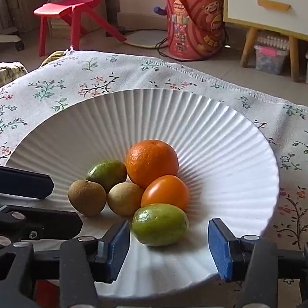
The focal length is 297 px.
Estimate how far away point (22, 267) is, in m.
0.07
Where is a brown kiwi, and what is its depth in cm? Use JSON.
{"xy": [86, 197], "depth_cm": 19.9}
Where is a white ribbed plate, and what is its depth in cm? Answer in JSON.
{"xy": [223, 133], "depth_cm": 25.0}
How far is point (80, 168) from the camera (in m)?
0.25
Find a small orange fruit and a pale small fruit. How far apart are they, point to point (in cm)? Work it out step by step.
Small orange fruit: at (165, 191), depth ≈ 19.7 cm
Pale small fruit: at (125, 198), depth ≈ 20.9 cm
Gap across the image ≈ 2.9 cm
Depth gap = 20.9 − 19.7 = 1.2 cm
Total distance = √(gap across the image² + depth gap²) = √(2.9² + 1.2²) = 3.1 cm
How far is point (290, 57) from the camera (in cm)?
101.9
